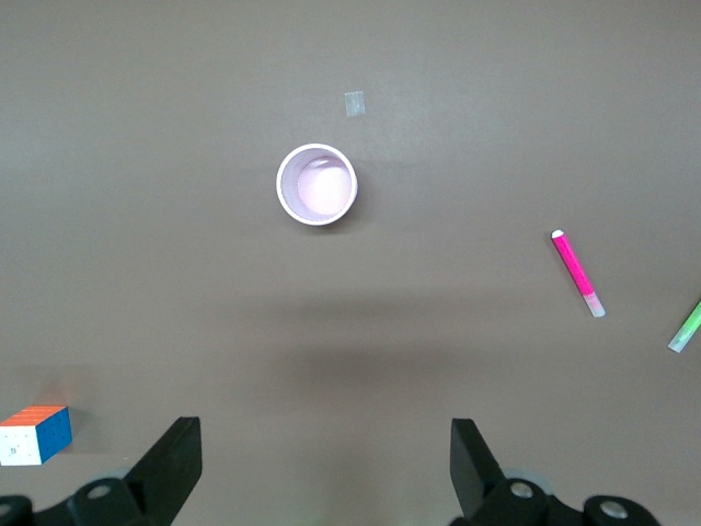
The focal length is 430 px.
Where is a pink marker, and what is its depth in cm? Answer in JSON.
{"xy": [578, 273], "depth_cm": 56.1}
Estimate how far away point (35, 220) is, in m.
0.602
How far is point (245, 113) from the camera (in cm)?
56.1
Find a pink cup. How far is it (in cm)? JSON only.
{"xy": [315, 184], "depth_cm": 56.6}
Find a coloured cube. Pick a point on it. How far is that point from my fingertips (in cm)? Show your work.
Where the fingertips would meet: at (327, 428), depth ≈ 16.4 cm
Coloured cube: at (36, 434), depth ≈ 59.5 cm
Forward = object depth - fingertip depth = 59.5 - 16.4 = 43.1 cm
Right of the fingertips ≈ -43.8 cm
Down from the fingertips ≈ 17.3 cm
Distance = sqrt(forward^2 + right^2 + down^2) = sqrt(43.1^2 + (-43.8)^2 + 17.3^2) = 63.8 cm
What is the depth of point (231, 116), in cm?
56.3
